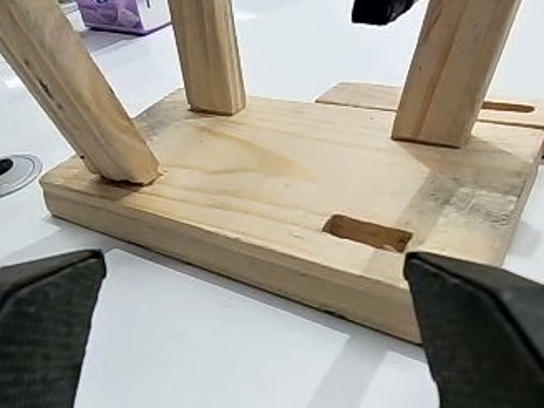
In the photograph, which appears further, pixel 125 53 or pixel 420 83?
pixel 125 53

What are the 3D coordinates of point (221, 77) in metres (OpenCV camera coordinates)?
(-0.031, -0.076, 0.307)

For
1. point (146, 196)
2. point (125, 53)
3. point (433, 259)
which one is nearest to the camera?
point (433, 259)

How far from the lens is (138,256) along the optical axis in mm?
247

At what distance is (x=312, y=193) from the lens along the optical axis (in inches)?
9.20

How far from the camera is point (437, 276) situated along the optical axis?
3.33 inches

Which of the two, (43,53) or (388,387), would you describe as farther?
(43,53)

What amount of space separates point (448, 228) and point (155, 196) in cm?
13.7

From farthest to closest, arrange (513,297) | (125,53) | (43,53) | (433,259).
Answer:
(125,53) → (43,53) → (433,259) → (513,297)

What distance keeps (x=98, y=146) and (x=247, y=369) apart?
13.0 centimetres

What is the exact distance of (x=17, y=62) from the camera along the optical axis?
0.22 meters

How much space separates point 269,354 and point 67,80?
14.4 centimetres

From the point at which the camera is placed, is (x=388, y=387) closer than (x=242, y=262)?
Yes

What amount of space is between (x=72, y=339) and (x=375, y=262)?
129 millimetres

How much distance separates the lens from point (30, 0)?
0.655 ft

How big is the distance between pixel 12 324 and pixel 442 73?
0.22 meters

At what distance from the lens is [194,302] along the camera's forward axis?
216 mm

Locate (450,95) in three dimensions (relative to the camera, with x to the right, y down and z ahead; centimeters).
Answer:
(8.2, -5.0, 24.0)

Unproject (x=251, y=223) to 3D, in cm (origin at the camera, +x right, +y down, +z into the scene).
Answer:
(-0.9, 0.9, 22.0)

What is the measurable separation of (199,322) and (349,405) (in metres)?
0.07

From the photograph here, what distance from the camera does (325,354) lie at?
0.19 metres

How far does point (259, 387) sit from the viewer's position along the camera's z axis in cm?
17.7

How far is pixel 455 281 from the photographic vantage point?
0.08 metres
